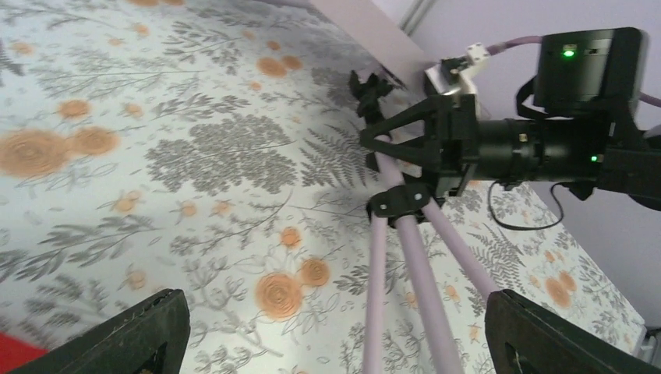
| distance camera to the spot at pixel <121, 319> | 7.2 cm |
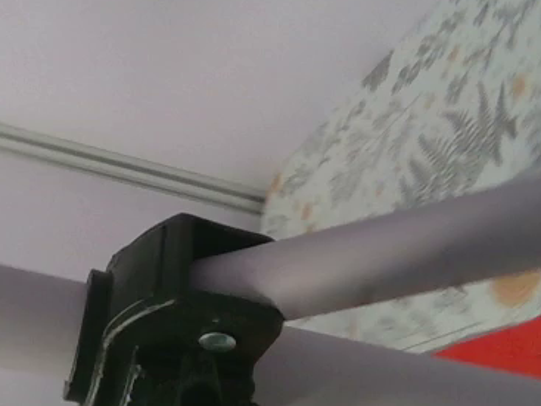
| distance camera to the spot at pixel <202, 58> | 65.7 cm |
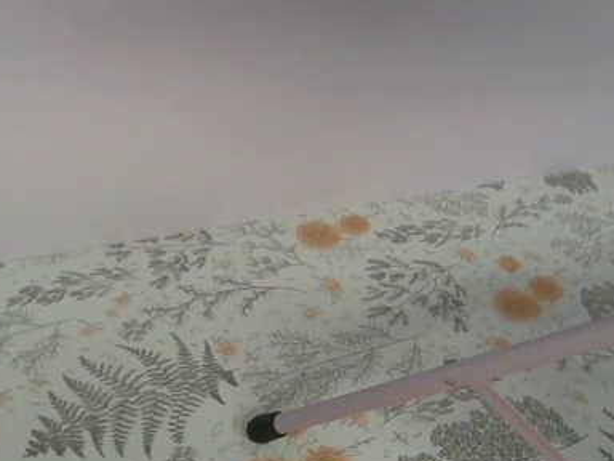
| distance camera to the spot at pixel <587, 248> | 68.6 cm |
